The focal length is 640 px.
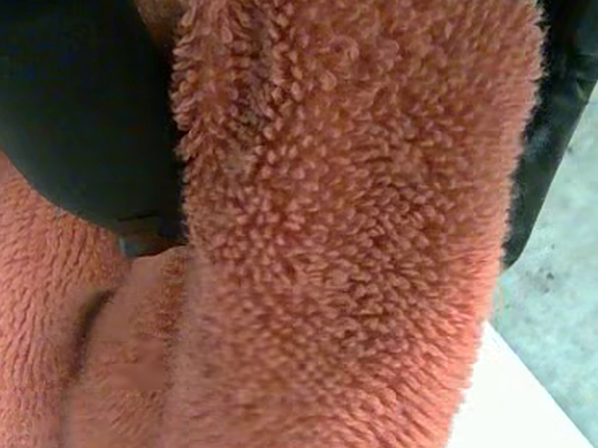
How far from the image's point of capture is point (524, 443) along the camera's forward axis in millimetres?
511

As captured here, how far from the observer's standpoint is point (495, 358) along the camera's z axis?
0.591 metres

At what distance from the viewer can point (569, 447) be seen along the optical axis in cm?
55.8

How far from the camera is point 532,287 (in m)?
0.613

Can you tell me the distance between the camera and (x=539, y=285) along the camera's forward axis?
60.9 cm

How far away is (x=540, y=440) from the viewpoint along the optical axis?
0.534 m

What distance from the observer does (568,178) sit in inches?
23.17
